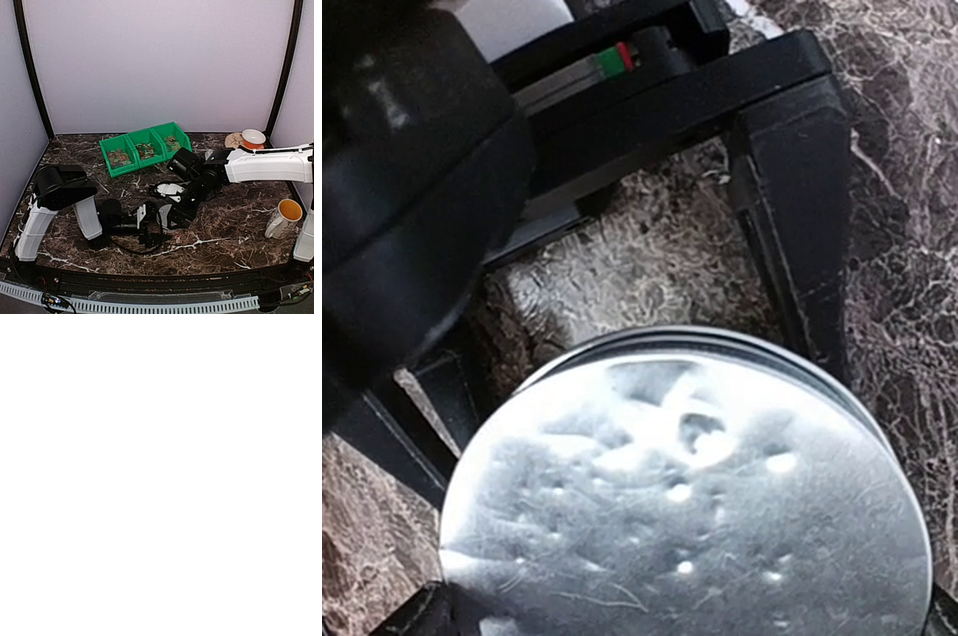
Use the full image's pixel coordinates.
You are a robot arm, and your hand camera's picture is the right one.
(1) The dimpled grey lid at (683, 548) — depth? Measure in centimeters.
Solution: about 8.1 centimeters
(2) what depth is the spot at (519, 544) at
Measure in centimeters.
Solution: about 8.6 centimeters
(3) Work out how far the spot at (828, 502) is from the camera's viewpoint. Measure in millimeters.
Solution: about 75 millimeters
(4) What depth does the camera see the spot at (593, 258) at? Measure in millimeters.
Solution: about 163 millimeters
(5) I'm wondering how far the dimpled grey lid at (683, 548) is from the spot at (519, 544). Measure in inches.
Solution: about 1.0 inches
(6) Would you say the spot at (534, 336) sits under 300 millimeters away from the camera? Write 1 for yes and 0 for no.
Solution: 1
